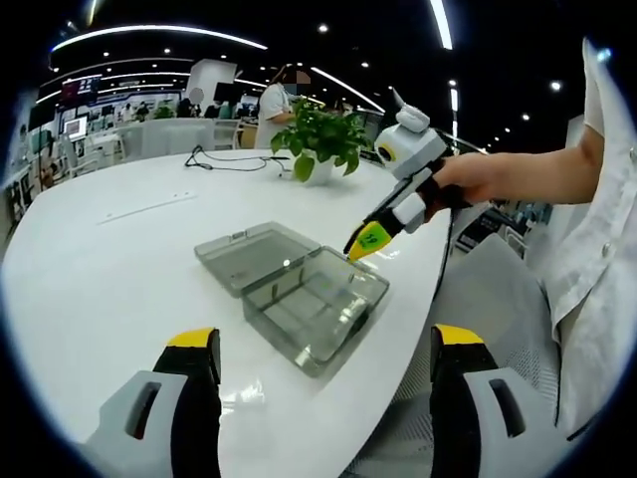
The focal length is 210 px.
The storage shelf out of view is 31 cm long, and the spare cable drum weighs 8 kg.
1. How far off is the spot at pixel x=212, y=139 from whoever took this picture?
~102.7 centimeters
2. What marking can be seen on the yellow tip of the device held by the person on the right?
It has a bright green patch with dark markings on it.
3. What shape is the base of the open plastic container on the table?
The base of the open container is rectangular.
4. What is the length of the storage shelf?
The storage shelf is 31 cm long.
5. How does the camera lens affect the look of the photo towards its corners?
Fisheye distortion with dark corners
